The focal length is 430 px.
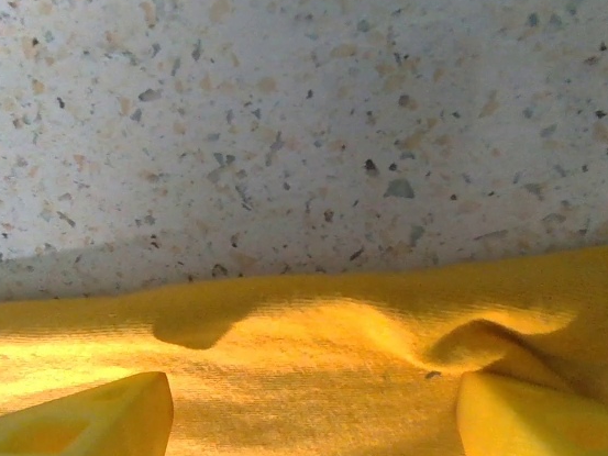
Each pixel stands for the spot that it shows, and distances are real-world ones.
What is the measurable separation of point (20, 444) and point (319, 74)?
0.265 ft

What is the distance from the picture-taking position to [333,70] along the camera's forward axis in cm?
8.1

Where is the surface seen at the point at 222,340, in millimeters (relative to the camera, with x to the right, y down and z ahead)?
(-18, 24, 93)

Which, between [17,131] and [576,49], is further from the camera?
[17,131]

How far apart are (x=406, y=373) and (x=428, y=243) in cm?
2.9

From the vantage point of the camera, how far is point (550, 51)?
7.3cm

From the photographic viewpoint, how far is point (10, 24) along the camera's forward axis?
90mm

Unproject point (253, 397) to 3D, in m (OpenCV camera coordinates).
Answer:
(-0.012, 0.040, 0.100)

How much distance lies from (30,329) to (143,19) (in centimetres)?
7.4

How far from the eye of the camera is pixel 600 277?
7.7 cm

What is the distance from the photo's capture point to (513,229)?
0.082m

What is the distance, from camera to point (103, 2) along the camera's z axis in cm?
8.5

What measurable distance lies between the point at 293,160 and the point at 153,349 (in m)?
0.053

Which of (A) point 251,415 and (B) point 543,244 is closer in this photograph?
(B) point 543,244

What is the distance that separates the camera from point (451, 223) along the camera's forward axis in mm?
84

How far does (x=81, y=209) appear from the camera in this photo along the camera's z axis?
9.9cm

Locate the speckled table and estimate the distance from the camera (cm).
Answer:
[284,98], 8.4 cm
